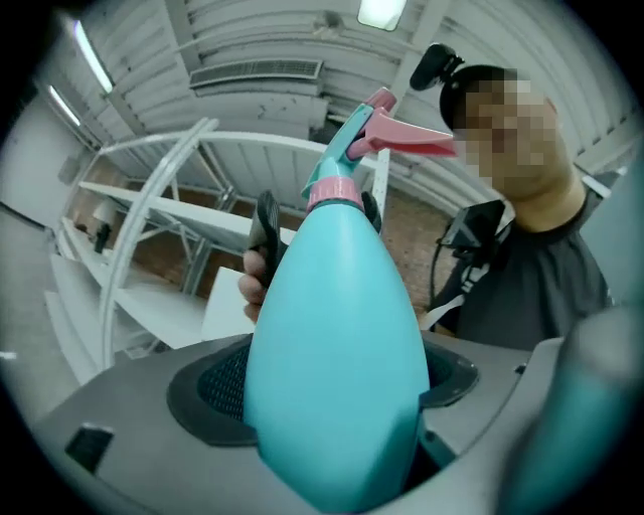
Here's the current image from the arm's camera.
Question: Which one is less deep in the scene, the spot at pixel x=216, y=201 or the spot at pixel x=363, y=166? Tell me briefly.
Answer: The spot at pixel x=363, y=166 is closer.

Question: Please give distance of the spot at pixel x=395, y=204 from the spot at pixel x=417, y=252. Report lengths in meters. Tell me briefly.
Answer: It comes to 0.50 m.

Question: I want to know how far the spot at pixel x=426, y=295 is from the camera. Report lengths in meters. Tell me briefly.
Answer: Maybe 1.18 m.

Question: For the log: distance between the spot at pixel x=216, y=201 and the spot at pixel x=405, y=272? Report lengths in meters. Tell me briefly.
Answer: Around 1.71 m, point to point.

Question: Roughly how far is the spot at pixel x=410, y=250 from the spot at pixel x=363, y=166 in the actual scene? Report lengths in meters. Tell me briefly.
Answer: It's about 0.95 m.

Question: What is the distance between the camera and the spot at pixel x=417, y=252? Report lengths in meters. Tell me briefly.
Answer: Depth: 1.26 m.

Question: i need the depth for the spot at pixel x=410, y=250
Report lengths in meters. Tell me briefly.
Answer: Roughly 1.26 m.

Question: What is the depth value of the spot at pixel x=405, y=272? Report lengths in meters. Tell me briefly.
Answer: Somewhere near 1.21 m.

